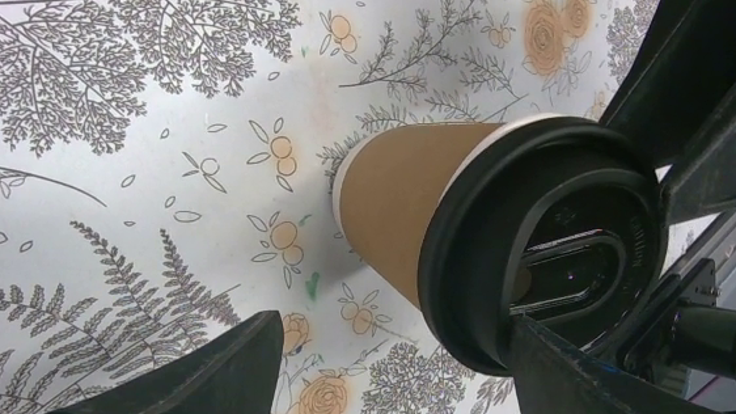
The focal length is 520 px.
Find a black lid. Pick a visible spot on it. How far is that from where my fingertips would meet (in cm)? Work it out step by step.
Where the fingertips would meet: pixel (393, 326), depth ≈ 14.9 cm
Black lid: pixel (563, 212), depth ≈ 14.7 cm
Forward = object depth - fingertip depth = 14.7 - 14.9 = -0.2 cm
Right of the fingertips ≈ 4.9 cm
Down from the fingertips ≈ -3.3 cm
Straight-line distance = √(forward² + right² + down²) = √((-0.2)² + 4.9² + (-3.3)²) = 5.9 cm
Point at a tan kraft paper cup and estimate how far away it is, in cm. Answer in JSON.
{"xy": [392, 181], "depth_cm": 18.1}
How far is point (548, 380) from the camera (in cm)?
11.0
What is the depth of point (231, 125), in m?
0.199
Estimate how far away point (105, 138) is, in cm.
17.2
